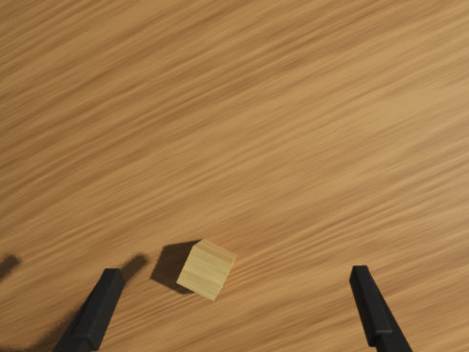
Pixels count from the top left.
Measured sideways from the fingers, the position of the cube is 0.034 metres left.
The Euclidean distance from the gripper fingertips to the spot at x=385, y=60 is 0.243 metres.
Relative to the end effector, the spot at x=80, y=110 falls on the left.
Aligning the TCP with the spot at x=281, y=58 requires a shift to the right.
